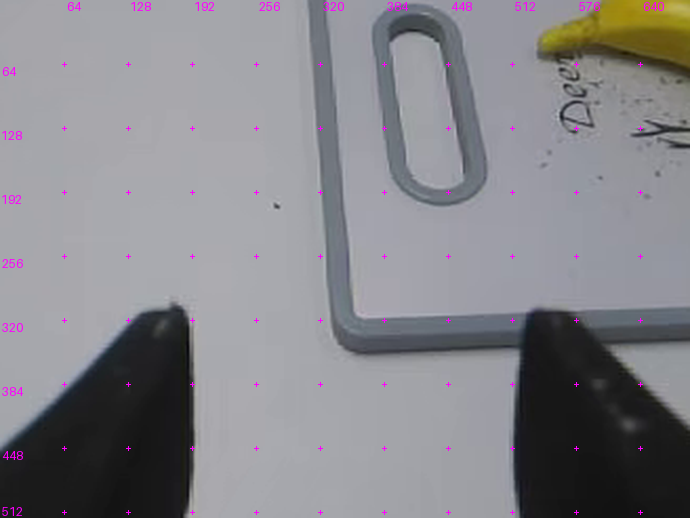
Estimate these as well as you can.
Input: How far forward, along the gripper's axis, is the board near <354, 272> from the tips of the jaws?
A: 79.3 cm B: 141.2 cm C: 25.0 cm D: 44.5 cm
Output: C
